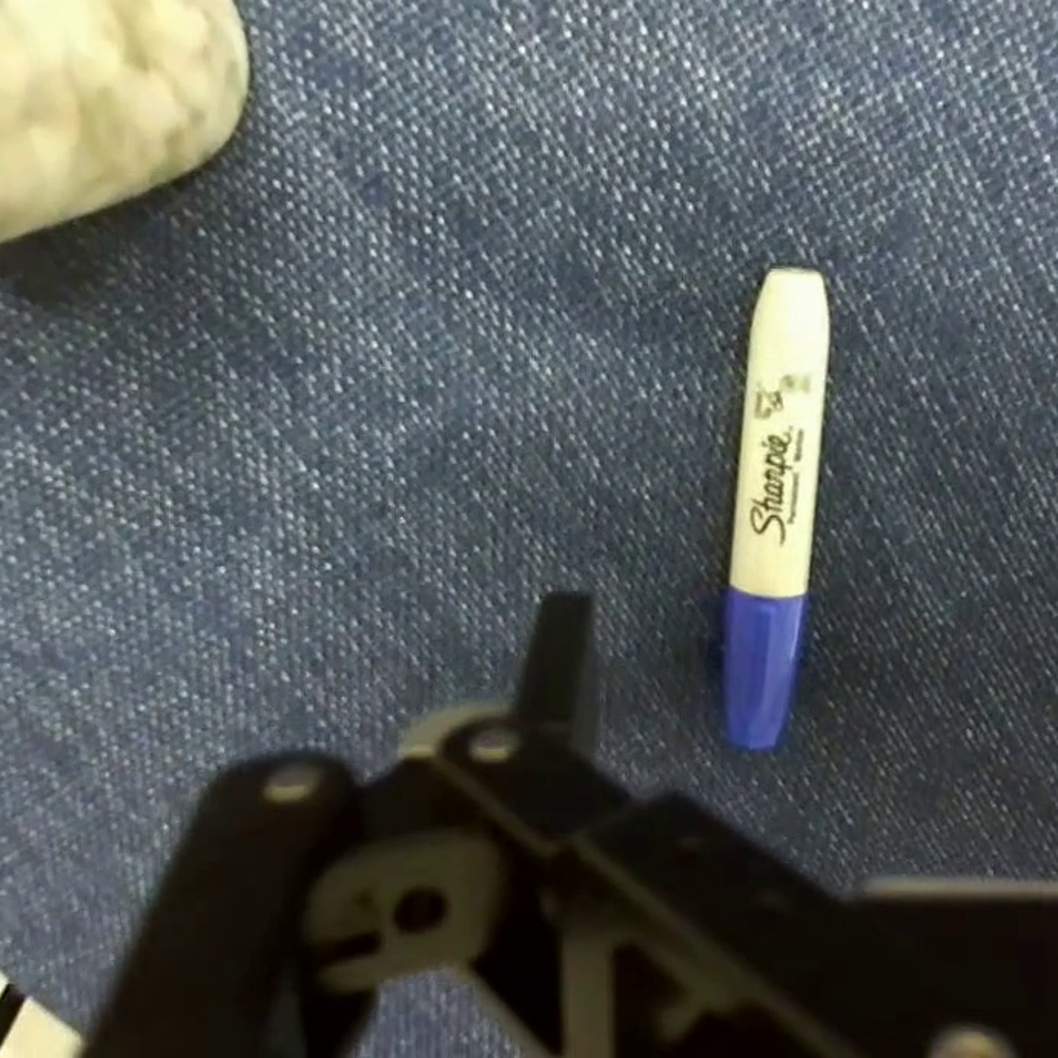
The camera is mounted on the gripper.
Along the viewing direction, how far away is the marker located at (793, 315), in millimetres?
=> 278
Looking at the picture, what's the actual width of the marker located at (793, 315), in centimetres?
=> 2.0
